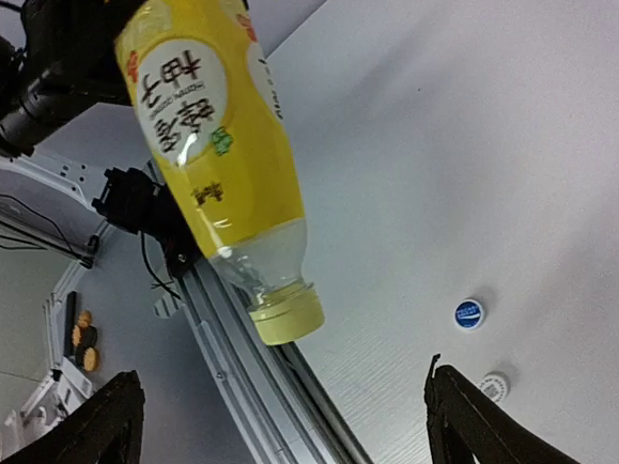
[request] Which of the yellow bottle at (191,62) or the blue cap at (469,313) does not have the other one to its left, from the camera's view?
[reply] the yellow bottle
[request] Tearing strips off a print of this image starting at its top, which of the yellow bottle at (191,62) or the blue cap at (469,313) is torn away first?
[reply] the yellow bottle
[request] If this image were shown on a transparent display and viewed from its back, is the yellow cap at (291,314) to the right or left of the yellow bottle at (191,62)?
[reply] left
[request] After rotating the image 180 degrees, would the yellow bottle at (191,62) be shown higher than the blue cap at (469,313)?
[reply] no
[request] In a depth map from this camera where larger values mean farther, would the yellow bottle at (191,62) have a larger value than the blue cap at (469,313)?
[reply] no
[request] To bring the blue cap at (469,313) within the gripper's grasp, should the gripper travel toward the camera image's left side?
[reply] no
